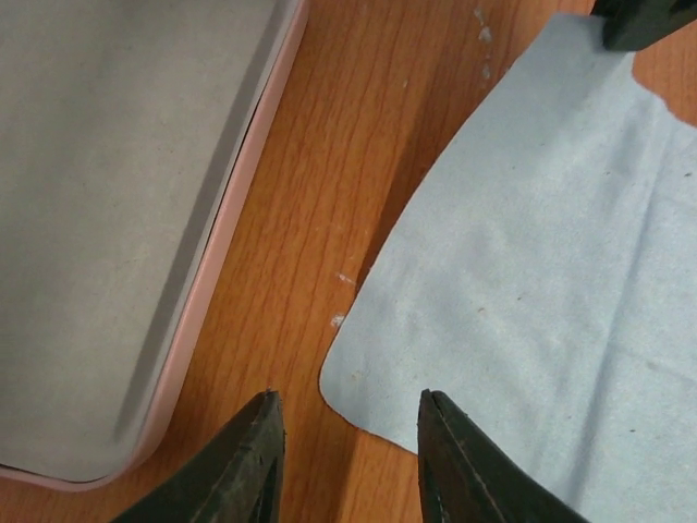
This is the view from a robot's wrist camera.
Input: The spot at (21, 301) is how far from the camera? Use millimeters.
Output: 118 mm
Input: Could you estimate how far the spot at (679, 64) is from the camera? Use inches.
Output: 6.1 in
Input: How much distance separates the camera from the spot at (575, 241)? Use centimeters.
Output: 13.4 cm
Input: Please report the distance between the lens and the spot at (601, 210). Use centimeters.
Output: 13.7 cm
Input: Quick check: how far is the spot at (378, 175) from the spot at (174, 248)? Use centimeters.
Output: 6.6 cm
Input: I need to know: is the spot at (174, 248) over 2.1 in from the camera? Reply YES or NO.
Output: YES
